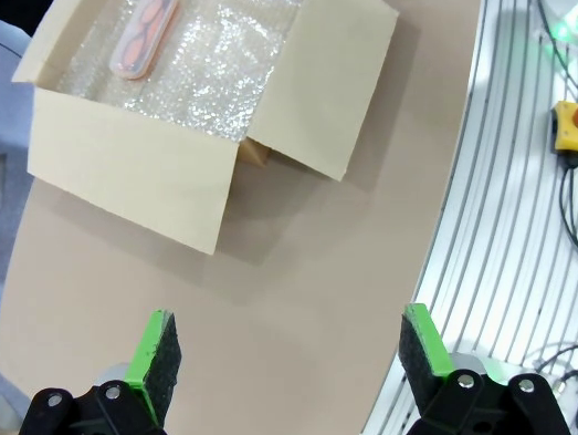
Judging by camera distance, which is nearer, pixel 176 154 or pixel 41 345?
pixel 176 154

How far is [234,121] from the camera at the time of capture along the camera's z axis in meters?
0.506

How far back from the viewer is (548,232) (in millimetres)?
558

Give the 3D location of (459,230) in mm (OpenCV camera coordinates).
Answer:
(264, 22, 585)

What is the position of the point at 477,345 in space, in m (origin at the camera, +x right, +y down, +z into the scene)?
(0.294, 0.201, 0.556)

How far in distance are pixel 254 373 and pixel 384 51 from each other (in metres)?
0.425

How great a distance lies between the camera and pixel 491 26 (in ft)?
2.024

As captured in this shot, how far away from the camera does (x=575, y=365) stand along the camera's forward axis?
20.13 inches

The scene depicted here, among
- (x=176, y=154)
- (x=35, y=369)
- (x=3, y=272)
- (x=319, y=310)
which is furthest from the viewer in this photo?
(x=3, y=272)

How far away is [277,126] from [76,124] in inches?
10.85

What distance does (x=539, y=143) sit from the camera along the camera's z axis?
57.9cm

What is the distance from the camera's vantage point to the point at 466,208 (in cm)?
58.7

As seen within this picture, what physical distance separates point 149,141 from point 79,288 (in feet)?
0.843

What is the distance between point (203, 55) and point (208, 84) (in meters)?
0.049

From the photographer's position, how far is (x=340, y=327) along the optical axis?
46.0 centimetres

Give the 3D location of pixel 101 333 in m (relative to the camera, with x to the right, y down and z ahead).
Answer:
(-0.265, 0.166, 0.510)

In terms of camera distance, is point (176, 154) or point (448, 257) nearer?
point (176, 154)

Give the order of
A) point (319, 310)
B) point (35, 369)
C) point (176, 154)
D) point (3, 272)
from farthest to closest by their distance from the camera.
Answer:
1. point (3, 272)
2. point (35, 369)
3. point (319, 310)
4. point (176, 154)

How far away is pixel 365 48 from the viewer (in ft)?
1.449

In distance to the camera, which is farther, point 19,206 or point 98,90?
point 19,206

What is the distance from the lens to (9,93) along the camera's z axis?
1757 millimetres

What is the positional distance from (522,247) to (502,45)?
36.0cm

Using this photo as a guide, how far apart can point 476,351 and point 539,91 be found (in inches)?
17.98
